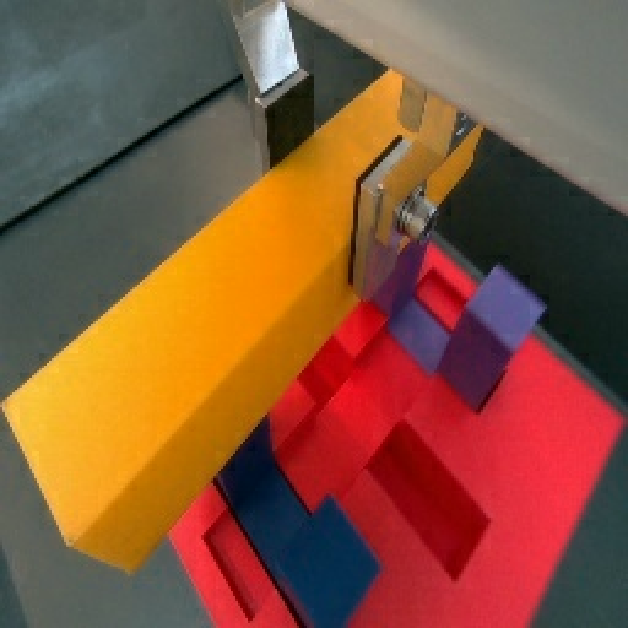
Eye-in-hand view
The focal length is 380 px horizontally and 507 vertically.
The z-distance from the camera to the board located at (540, 479) is 8.5 in.
The photo places the surface at (474, 347) at a depth of 8.2 in.
In this image, the depth of the surface at (20, 320) is roughly 12.6 in.
Of the two, the surface at (136, 42) and the surface at (459, 298), the one nearest the camera is the surface at (459, 298).
The depth at the surface at (136, 77) is 16.1 in.
In this image, the depth of the surface at (133, 239) is roughly 14.1 in.
